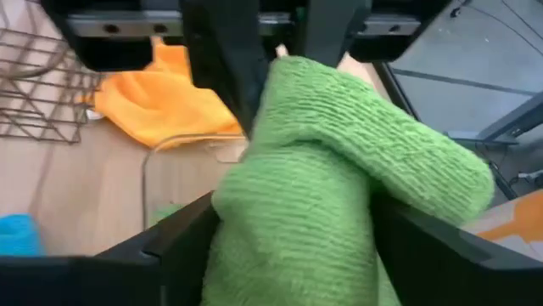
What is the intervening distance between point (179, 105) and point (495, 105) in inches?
115.43

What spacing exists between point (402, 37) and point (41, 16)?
0.436m

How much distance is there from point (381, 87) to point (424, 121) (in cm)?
171.5

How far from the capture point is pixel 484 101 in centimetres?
236.4

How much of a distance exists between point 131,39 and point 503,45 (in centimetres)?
427.4

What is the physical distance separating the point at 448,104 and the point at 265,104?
8.282 ft

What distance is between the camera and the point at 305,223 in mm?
78

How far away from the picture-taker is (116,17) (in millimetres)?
113

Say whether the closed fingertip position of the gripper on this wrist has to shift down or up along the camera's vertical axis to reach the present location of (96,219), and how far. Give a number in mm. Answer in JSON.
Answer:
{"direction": "down", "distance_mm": 41}

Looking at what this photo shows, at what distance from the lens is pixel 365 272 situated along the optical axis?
82 mm

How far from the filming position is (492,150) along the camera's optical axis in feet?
6.325

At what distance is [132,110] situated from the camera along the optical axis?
1.021ft

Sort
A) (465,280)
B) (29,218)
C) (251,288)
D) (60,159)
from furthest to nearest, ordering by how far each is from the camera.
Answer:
(60,159) → (29,218) → (251,288) → (465,280)

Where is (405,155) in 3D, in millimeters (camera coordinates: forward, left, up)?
(81, -39, 0)

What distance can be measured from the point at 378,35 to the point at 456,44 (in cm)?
341.3

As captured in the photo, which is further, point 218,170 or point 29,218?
point 218,170

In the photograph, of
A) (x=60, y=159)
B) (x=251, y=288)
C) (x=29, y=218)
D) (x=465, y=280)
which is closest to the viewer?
(x=465, y=280)

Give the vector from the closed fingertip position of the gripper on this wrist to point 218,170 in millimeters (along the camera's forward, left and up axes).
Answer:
(206, 73, 0)

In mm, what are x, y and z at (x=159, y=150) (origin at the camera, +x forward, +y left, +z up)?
(306, 126, 4)

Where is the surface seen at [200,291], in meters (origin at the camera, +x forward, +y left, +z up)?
(0.083, 0.022, -0.041)

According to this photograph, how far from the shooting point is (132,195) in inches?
10.71

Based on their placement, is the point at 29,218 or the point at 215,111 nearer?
the point at 29,218

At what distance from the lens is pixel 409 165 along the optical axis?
0.081 m

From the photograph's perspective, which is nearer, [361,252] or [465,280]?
[465,280]

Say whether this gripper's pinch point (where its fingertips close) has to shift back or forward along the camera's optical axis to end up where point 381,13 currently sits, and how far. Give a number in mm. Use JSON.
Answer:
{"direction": "forward", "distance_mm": 31}

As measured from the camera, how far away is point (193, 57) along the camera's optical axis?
125 millimetres

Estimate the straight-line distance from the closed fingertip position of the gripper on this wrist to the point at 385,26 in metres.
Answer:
0.104
